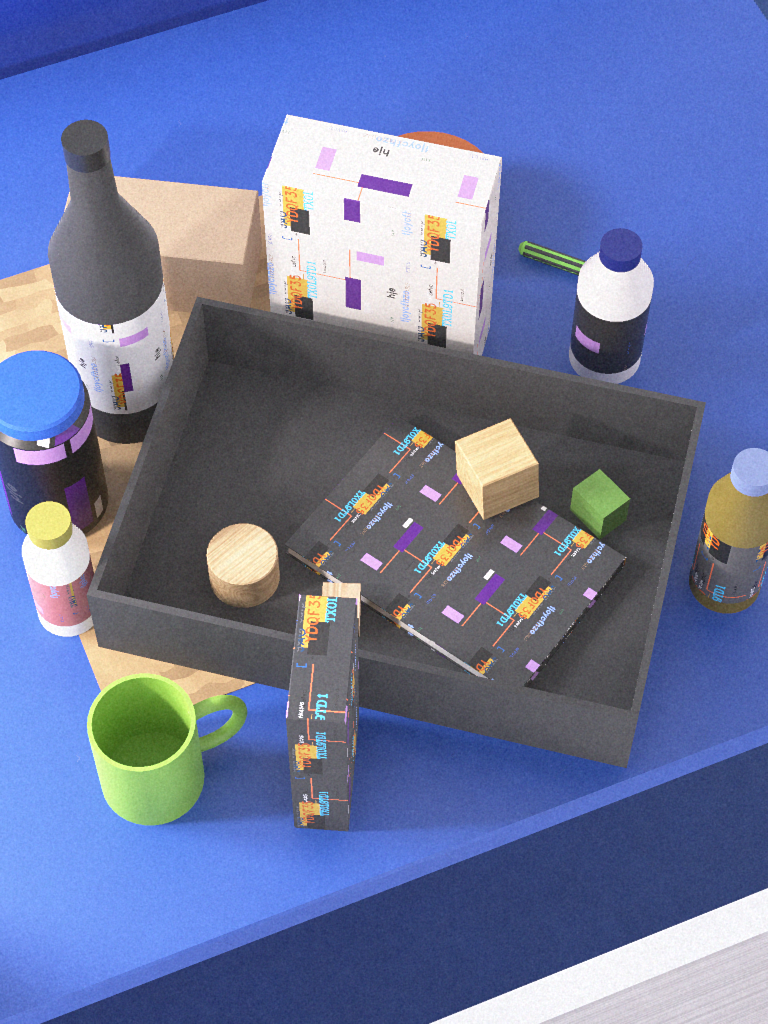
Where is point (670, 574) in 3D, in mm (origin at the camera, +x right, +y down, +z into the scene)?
(207, 45, 1604)

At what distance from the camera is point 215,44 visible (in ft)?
6.134

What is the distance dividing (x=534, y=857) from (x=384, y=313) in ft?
3.372

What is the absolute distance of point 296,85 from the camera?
6.057ft

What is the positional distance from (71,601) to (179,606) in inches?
3.39

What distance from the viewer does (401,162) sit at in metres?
1.540

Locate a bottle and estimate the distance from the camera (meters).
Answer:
(611, 309), 1.609 meters

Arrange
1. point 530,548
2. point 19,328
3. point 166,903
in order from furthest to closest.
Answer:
point 19,328 > point 530,548 > point 166,903

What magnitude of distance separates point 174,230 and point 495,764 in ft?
1.563

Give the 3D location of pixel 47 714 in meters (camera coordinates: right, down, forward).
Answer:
(-0.234, 0.141, 1.544)

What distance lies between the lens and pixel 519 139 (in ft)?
5.959

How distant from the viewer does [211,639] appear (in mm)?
1516

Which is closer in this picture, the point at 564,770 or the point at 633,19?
the point at 564,770

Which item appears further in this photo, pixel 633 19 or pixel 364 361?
pixel 633 19

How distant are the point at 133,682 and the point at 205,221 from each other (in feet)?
1.303

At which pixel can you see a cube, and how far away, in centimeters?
(497, 468), 157.5 centimeters

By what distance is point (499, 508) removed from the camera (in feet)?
5.252

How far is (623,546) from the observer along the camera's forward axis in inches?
63.43

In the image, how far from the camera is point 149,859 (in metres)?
1.488
